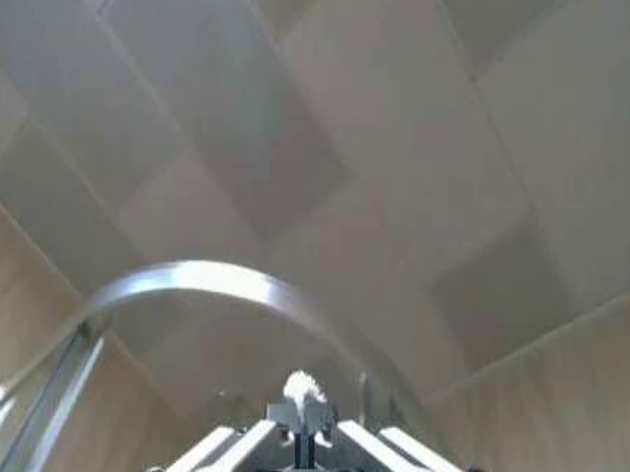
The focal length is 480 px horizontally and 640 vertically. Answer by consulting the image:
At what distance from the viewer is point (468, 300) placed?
4.420ft

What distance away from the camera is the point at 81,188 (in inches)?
51.29

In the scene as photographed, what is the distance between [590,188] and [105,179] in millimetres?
1228

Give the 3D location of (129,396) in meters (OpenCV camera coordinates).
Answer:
(-0.605, 0.390, 1.505)

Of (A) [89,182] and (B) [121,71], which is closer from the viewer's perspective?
(B) [121,71]

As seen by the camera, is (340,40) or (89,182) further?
(89,182)

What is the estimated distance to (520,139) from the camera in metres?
1.16

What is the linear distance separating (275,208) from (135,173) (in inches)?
15.20

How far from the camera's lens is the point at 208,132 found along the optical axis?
1.21 metres

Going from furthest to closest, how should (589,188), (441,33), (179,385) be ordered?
1. (179,385)
2. (589,188)
3. (441,33)

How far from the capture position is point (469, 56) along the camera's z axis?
3.580 feet

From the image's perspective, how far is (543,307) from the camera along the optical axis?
133.6 cm

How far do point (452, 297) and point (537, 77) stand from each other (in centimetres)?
46.9

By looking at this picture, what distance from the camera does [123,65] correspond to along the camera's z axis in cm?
115.1

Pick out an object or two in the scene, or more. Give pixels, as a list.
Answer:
- towel (304,394)

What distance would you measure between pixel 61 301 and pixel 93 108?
0.50 meters

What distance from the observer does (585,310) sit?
4.357ft

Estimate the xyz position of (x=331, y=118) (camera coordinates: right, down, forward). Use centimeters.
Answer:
(3.5, -20.9, 116.7)
